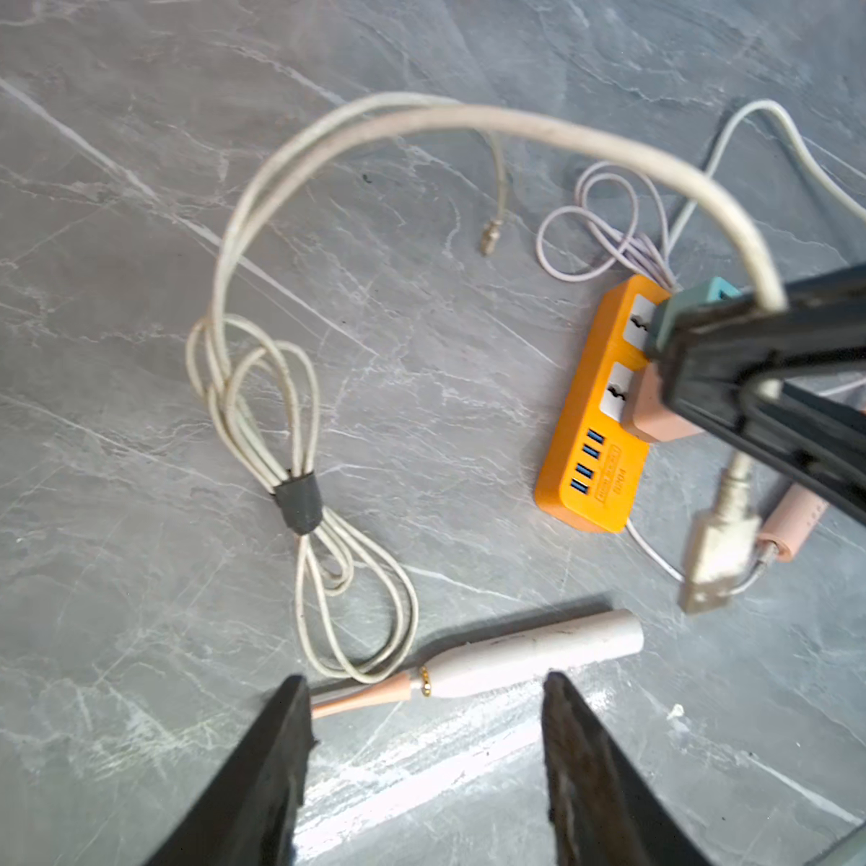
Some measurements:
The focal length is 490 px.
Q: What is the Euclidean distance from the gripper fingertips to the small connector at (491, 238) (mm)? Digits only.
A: 294
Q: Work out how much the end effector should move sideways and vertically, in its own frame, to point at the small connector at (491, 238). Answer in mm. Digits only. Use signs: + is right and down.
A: [43, -45]
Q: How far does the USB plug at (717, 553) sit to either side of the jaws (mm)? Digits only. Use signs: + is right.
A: 69
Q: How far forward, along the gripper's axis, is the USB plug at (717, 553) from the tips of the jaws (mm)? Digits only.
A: 28
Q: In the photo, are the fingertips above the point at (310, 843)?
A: yes
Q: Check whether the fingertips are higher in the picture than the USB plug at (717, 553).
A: no
